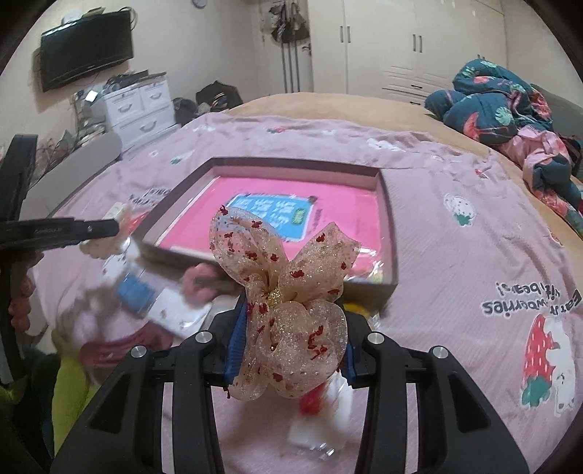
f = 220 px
- the point at 386,211 camera range (meters): 0.259
- the point at 347,96 range from camera (meters): 1.267
- farther of the point at 409,97 and the point at 205,177: point at 409,97
- distance from camera to the point at 320,68 (meters): 1.983
- lens-to-point at 386,290 distance (meters): 0.173
- sensor-to-point at 247,166 distance (meters): 0.378
- the point at 386,211–the point at 347,96 distance (meters): 1.409
